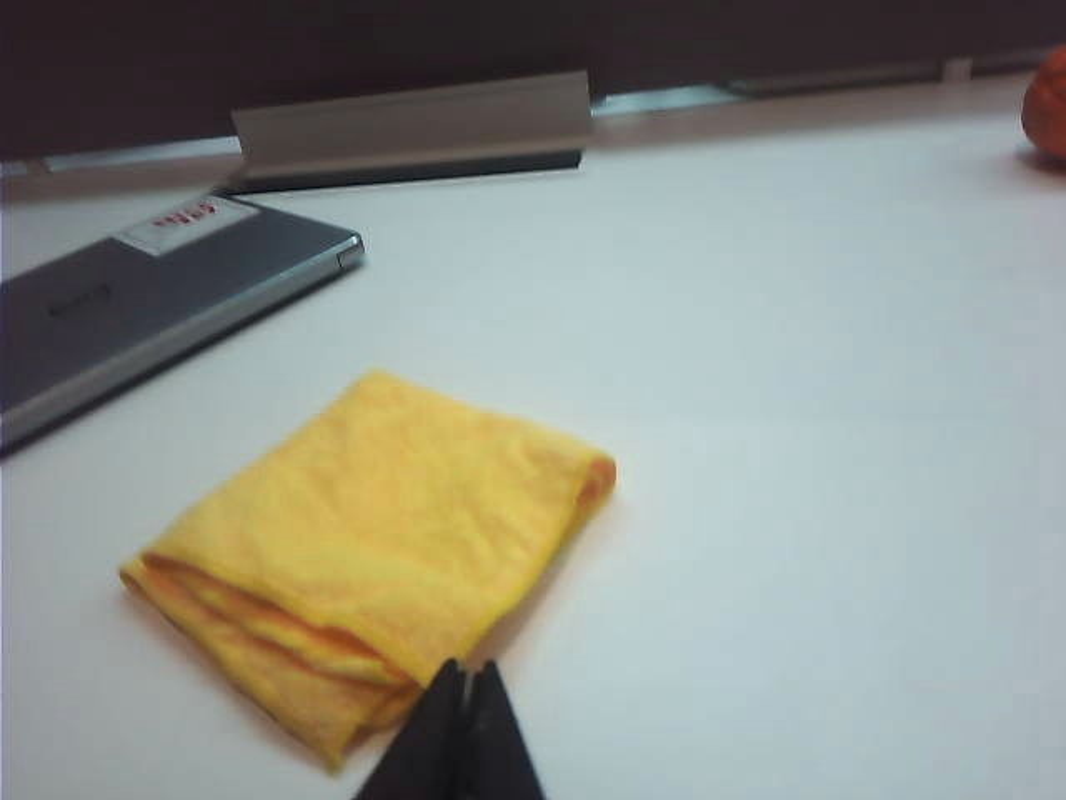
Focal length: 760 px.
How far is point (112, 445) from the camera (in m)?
0.408
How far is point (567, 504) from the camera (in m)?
0.290
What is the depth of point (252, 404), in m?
0.419
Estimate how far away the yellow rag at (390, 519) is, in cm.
29.6
